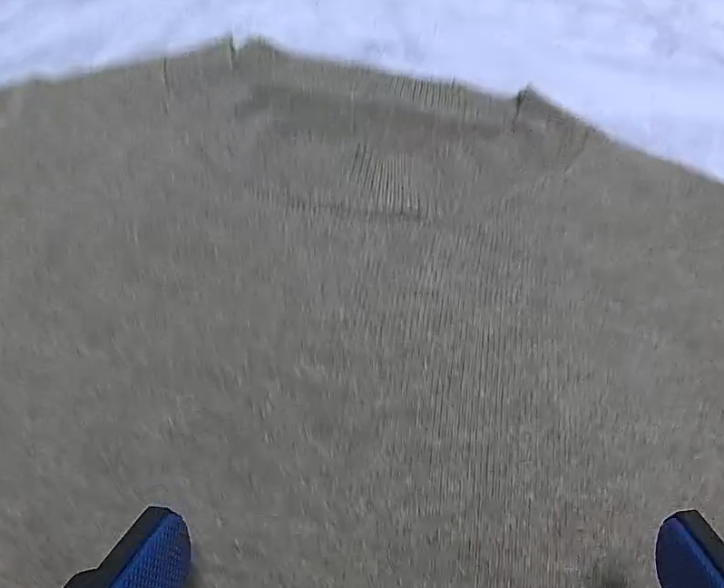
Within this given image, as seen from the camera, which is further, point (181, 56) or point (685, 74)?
point (685, 74)

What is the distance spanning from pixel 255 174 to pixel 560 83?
0.510ft

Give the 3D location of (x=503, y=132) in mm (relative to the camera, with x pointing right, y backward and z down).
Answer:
(56, -217, -66)

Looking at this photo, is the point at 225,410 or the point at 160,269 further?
the point at 160,269

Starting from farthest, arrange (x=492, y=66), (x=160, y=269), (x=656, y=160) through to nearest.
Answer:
(x=492, y=66) > (x=656, y=160) > (x=160, y=269)

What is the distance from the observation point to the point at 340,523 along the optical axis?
0.428 ft

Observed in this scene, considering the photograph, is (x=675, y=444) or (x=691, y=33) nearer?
(x=675, y=444)

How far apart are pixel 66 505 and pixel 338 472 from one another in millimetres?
75

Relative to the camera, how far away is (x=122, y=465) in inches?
5.33

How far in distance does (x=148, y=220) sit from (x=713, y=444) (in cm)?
19.5

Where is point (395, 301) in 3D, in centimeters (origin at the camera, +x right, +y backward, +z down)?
(1.0, -16.8, 0.2)

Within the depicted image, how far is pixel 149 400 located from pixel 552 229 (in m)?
0.143

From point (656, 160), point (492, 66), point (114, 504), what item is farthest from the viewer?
point (492, 66)

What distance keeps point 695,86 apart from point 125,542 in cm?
32.9

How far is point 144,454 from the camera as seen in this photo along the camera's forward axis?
13.8 centimetres

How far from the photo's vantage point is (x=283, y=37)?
0.253 metres

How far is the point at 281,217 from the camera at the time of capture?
18.4 centimetres

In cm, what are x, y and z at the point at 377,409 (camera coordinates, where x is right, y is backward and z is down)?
(0.4, -14.8, 3.1)

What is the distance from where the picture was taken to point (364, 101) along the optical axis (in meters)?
0.219

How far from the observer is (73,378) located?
147 mm

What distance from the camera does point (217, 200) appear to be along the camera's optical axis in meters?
0.187

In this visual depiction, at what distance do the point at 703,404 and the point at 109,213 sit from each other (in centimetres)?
20.6

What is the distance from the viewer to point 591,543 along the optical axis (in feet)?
0.412
